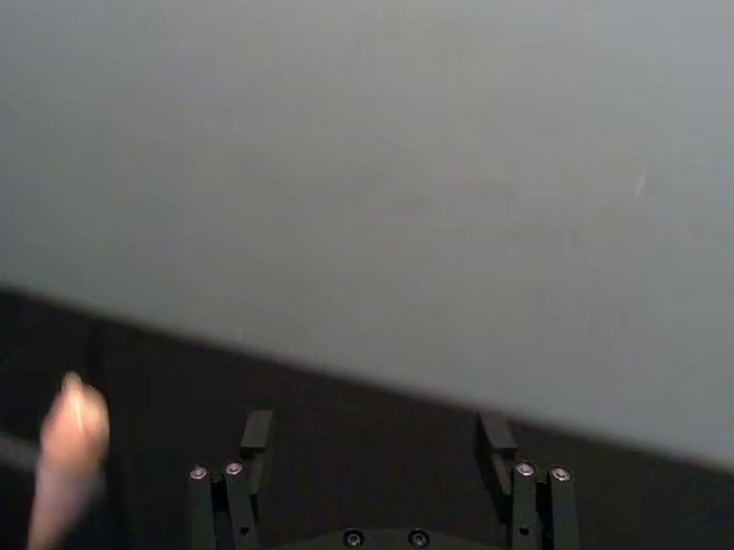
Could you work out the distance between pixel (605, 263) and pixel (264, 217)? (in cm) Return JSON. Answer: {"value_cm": 27.1}
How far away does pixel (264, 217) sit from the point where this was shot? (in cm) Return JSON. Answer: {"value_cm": 42.7}
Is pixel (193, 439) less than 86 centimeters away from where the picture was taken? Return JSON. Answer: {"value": true}
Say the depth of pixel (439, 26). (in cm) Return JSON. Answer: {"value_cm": 34.2}
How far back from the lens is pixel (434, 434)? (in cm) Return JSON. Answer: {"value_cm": 38.9}
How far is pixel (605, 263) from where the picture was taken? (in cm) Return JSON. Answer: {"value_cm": 37.3}
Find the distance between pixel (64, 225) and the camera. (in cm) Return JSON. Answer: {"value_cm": 48.3}
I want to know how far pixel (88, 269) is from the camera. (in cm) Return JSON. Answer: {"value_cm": 49.6}
